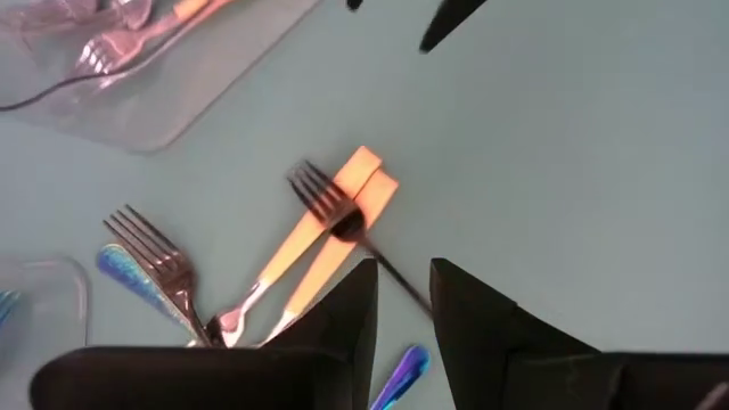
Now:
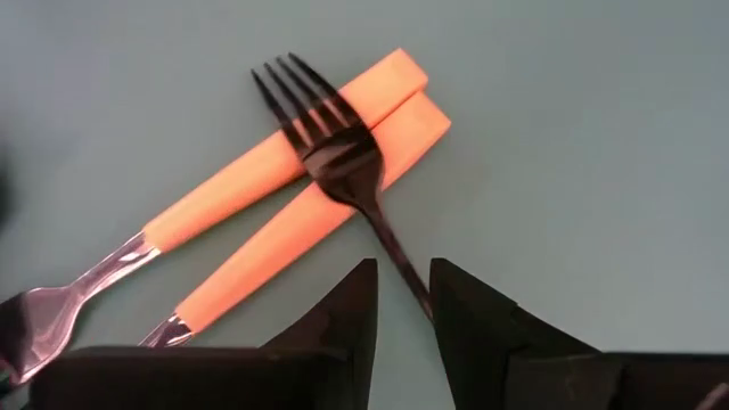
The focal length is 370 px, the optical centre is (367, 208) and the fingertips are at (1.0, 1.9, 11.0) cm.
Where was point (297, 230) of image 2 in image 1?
[330, 260]
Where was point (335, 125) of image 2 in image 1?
[335, 202]
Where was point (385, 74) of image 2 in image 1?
[357, 163]
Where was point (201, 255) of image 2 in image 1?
[289, 280]
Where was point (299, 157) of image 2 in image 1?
[321, 223]
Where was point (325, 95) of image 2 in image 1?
[326, 184]
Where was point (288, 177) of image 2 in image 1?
[319, 234]
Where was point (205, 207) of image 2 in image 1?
[285, 259]
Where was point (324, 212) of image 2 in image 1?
[341, 248]
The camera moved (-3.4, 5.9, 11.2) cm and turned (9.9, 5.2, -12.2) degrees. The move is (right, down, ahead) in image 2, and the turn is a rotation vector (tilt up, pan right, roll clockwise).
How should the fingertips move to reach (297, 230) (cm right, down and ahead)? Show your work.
In image 1: (330, 260)
Lens distortion: small
With the camera's turn undone = (330, 260) rotated by (-9.9, -5.2, 12.2) degrees = (276, 315)
Disparity in y = 315 - 230 = 85 px
Pixels from centre = 315 - 208 = 107 px
Depth = (focal length · move down - pixels from centre · move ahead) / disparity = (370 · 5.9 - 107 · 11.2) / 85 = (2183 - 1198.4) / 85 = 984.6 / 85 = 11.6 cm
Right of the camera = (x - centre x) · depth / focal length = (297 - 367) · 11.6 / 370 = -2.2 cm
Down from the camera = (y - centre y) · depth / focal length = (230 - 208) · 11.6 / 370 = 0.7 cm
Offset = (right, down, depth) - fingertips = (-2.2, 0.7, 11.6) - (1.0, 1.9, 11.0) = (-3.2, -1.2, 0.6) cm
Is that point where the fingertips would close? maybe
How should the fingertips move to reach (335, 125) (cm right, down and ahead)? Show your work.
In image 1: (335, 202)
Lens distortion: small
With the camera's turn undone = (335, 202) rotated by (-9.9, -5.2, 12.2) degrees = (296, 256)
Disparity in y = 256 - 125 = 131 px
Pixels from centre = 256 - 208 = 48 px
Depth = (focal length · move down - pixels from centre · move ahead) / disparity = (370 · 5.9 - 48 · 11.2) / 131 = (2183 - 537.6) / 131 = 1645.4 / 131 = 12.6 cm
Right of the camera = (x - centre x) · depth / focal length = (335 - 367) · 12.6 / 370 = -1.1 cm
Down from the camera = (y - centre y) · depth / focal length = (125 - 208) · 12.6 / 370 = -2.8 cm
Offset = (right, down, depth) - fingertips = (-1.1, -2.8, 12.6) - (1.0, 1.9, 11.0) = (-2.1, -4.7, 1.6) cm
Is that point where the fingertips would close? no
